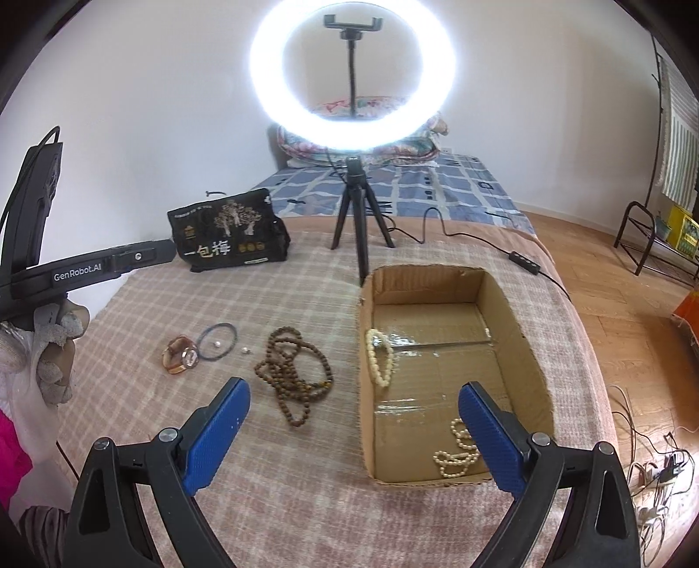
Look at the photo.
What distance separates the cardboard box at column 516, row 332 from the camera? 26 cm
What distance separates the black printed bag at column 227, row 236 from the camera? 47 cm
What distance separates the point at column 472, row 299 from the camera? 36 cm
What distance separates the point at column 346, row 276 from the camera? 45 cm
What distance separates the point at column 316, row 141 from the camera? 33 cm
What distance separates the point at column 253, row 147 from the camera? 94 cm
